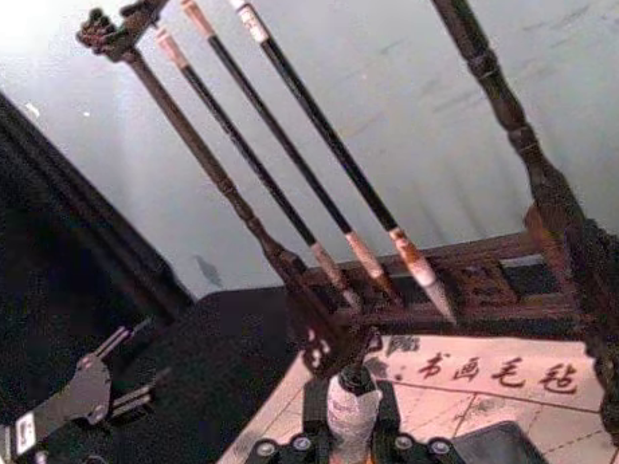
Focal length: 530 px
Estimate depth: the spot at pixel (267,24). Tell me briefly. Estimated at 0.461 m.
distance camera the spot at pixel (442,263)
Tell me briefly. 0.335 m or so.
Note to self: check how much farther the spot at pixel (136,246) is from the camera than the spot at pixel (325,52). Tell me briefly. Close to 0.584 m.
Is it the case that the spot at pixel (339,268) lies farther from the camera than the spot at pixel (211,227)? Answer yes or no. no
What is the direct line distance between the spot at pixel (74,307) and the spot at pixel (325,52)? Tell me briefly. Close to 0.761 m.
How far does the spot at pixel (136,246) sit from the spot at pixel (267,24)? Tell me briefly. Just about 0.672 m.
